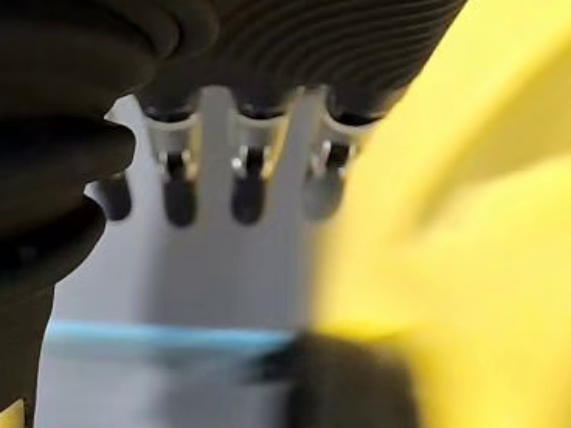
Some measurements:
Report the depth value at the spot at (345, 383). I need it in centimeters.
16.8 centimeters from the camera.
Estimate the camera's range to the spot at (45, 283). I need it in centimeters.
About 6.5 centimeters from the camera.
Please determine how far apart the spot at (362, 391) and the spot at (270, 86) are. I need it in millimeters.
My estimate is 115 millimeters.
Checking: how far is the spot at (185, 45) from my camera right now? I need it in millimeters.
70 millimeters from the camera.
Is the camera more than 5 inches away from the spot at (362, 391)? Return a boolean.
true
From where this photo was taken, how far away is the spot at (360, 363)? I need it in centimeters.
It's about 17.0 centimeters away.
